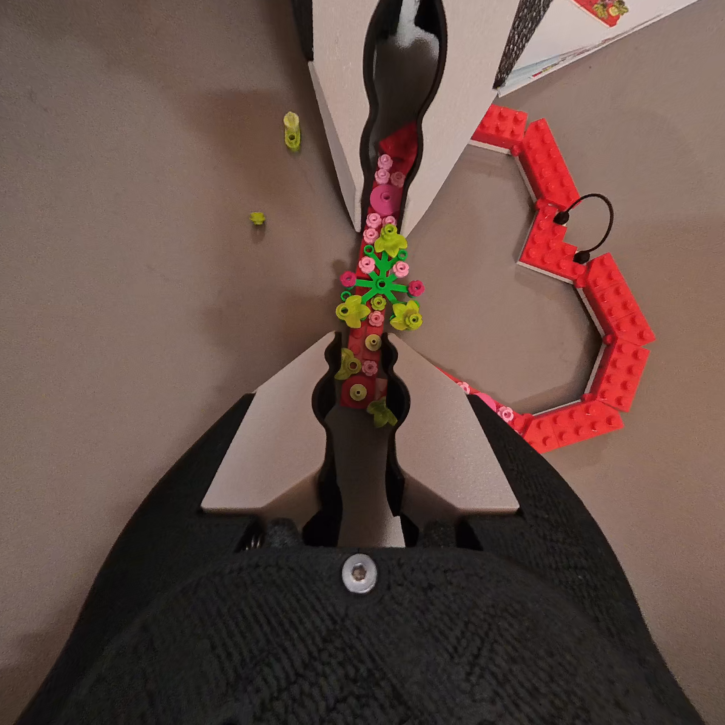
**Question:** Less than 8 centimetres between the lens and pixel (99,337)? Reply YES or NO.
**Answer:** NO.

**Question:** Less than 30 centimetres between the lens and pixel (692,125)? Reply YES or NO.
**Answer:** YES.

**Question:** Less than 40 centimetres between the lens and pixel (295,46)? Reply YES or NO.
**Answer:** YES.

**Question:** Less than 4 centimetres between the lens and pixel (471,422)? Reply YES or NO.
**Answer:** NO.

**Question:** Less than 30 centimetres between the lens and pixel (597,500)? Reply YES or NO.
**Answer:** YES.

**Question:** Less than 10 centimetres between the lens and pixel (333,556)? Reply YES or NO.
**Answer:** YES.

